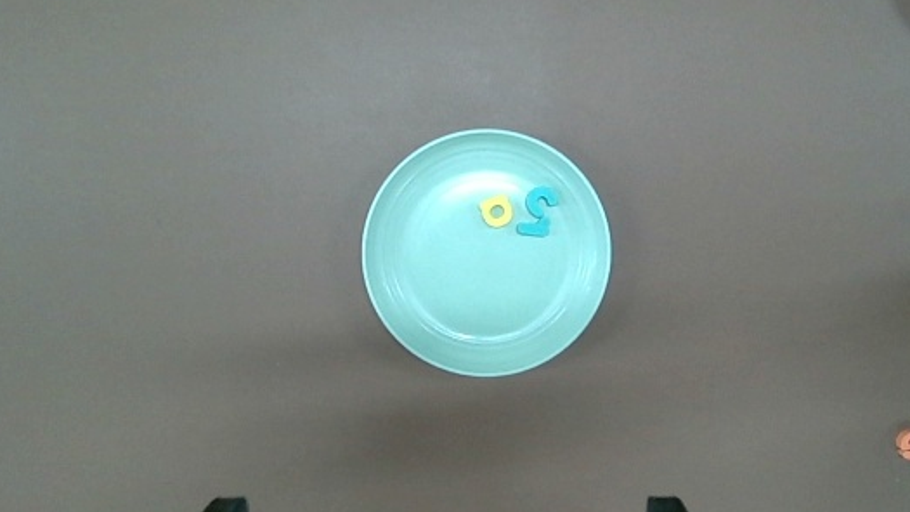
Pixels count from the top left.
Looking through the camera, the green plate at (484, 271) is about 55.6 cm away.
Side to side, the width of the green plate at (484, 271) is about 19.8 cm.
